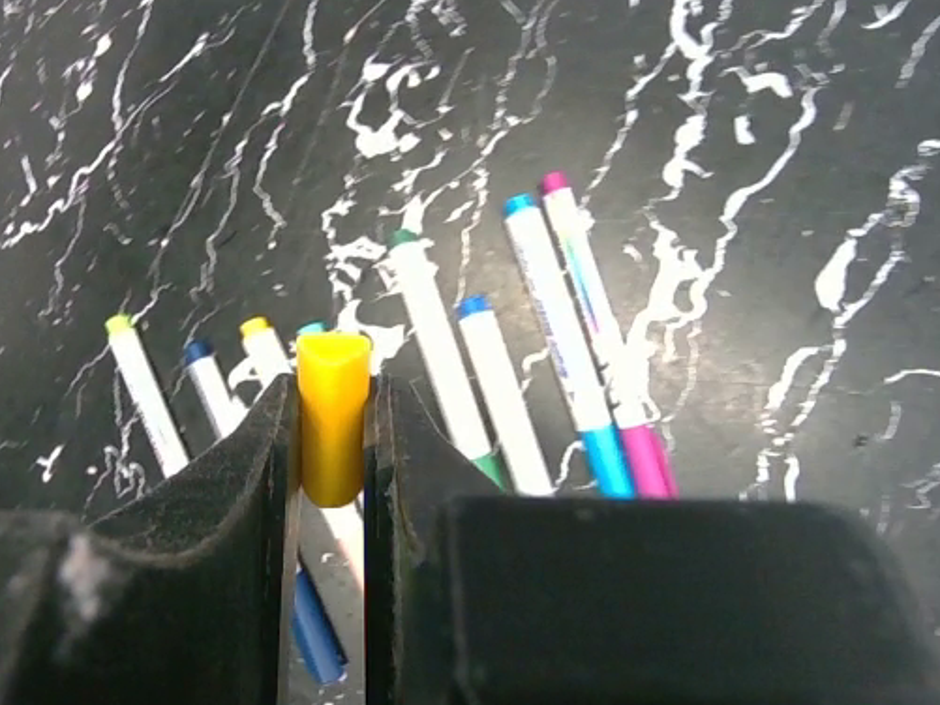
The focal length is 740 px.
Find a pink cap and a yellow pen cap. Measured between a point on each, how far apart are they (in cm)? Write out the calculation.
Pink cap: pixel (556, 180), depth ≈ 28.2 cm
Yellow pen cap: pixel (331, 359), depth ≈ 12.6 cm
Difference in the image plane ≈ 9.4 cm
Depth difference = 28.2 - 12.6 = 15.6 cm
Distance = √(difference in the image plane² + depth difference²) = √(9.4² + 15.6²) = 18.2 cm
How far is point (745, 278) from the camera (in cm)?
27.6
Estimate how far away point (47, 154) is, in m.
0.33
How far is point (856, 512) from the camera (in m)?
0.26
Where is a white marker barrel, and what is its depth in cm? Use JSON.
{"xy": [477, 321], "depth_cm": 28.0}
